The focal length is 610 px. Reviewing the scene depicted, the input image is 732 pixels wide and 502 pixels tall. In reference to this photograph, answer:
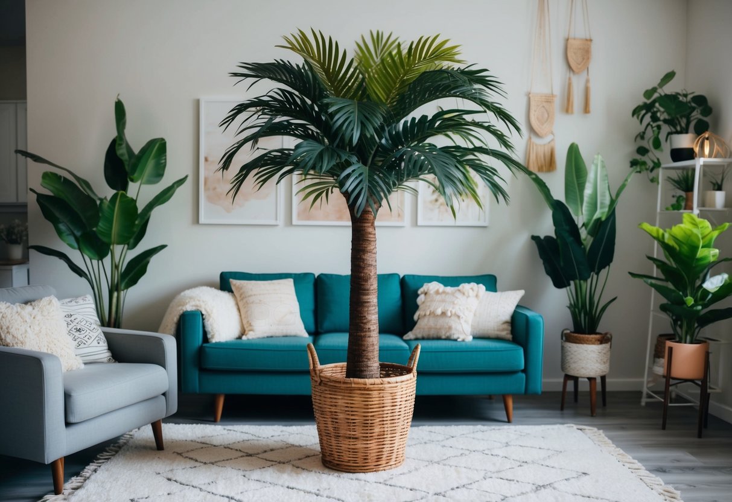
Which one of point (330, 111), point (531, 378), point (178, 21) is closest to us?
point (330, 111)

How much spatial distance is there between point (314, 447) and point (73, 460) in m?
1.17

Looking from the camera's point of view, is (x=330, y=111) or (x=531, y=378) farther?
(x=531, y=378)

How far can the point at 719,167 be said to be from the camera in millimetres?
3971

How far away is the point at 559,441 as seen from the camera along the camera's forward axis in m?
3.24

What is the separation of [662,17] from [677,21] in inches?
4.5

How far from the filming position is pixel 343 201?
4.30 meters

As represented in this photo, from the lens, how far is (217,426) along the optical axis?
135 inches

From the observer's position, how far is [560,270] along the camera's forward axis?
4020 millimetres

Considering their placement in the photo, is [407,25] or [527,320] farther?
[407,25]

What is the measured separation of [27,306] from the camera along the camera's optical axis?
2895 millimetres

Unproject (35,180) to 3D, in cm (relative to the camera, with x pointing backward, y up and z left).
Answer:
(-427, 50, 231)

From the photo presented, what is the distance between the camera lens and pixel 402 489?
2.59 m

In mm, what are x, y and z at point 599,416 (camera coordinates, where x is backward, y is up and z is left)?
(-3771, -1025, -1446)

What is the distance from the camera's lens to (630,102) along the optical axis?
14.5 feet

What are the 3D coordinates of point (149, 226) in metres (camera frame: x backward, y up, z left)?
(-4.28, 0.17, 1.52)

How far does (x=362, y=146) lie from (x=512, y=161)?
0.66 meters

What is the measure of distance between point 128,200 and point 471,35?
2.57 m

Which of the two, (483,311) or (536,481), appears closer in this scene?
(536,481)

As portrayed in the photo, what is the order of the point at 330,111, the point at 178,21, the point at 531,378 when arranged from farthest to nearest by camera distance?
the point at 178,21 > the point at 531,378 > the point at 330,111

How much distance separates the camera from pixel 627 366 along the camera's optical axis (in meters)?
4.46

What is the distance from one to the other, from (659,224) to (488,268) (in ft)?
4.18

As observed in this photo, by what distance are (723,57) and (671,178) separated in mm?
828
